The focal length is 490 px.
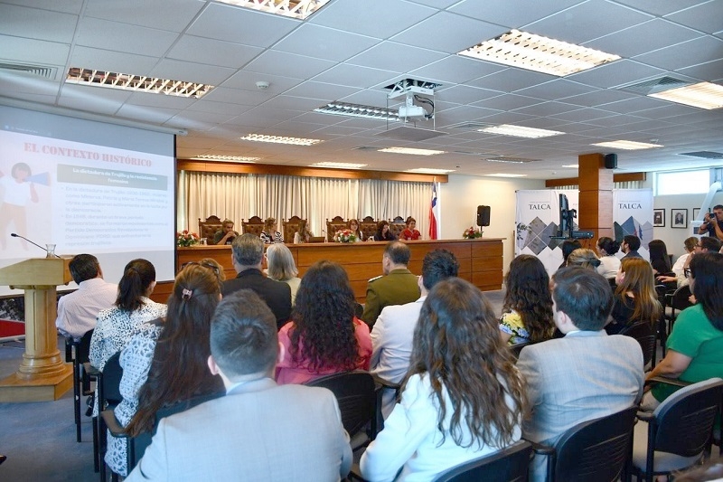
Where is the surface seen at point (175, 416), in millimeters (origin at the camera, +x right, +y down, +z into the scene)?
(-446, 421, 1184)

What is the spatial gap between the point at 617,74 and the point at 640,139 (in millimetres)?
4141

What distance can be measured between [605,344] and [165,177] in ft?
21.1

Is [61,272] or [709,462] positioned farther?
[61,272]

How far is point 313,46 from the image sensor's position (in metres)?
3.78

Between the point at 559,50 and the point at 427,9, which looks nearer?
the point at 427,9

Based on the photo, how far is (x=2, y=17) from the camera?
3.22 m

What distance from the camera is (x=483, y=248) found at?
10.4 meters

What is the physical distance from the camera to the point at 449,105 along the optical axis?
5664 millimetres

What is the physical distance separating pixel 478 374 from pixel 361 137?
6650mm

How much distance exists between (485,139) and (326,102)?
11.3 feet

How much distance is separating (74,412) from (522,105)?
532 centimetres

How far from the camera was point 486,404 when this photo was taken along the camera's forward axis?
4.74 ft

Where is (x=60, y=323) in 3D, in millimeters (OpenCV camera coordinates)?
(-2185, 596, 3574)

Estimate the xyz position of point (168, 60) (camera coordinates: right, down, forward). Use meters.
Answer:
(-1.61, -1.51, 4.11)

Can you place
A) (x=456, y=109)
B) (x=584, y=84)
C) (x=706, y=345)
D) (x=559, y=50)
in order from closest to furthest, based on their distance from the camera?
(x=706, y=345) < (x=559, y=50) < (x=584, y=84) < (x=456, y=109)

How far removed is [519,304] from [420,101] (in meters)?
2.92

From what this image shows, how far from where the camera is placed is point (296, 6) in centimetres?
320

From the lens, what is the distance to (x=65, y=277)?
4191mm

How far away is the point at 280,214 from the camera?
1191cm

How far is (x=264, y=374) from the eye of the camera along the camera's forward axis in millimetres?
1307

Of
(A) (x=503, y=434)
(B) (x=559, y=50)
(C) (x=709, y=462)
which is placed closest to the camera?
(C) (x=709, y=462)

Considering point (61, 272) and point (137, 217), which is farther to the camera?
point (137, 217)
